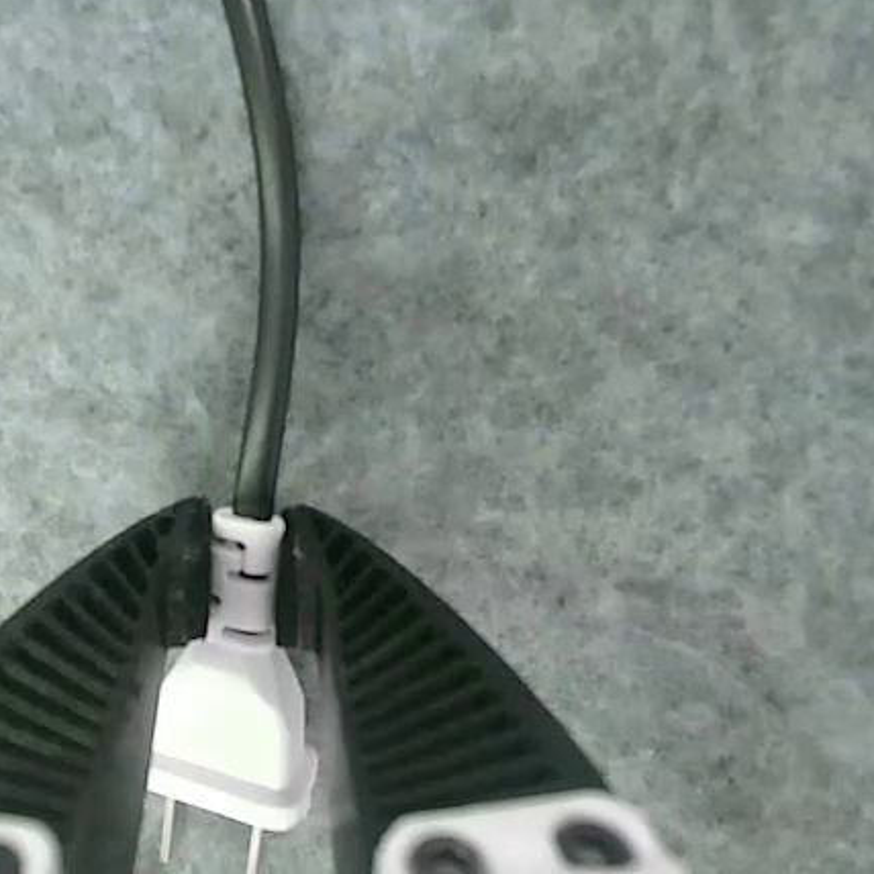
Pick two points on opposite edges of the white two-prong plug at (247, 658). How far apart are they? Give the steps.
Actual span ≈ 4.0 cm
Opposite edges: (226, 816), (267, 521)
Span in the image = √((267 − 226)² + (816 − 521)²) = 298 px
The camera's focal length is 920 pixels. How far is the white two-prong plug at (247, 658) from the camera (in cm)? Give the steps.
Distance from the camera = focal length × actual span ÷ span in the image = 920 × 4.0 ÷ 298 = 12.3 cm
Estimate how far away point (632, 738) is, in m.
0.130
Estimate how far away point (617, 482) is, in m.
0.123
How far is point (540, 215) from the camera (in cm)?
11.7
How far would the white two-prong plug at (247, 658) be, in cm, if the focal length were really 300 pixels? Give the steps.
Distance from the camera = focal length × actual span ÷ span in the image = 300 × 4.0 ÷ 298 = 4.0 cm
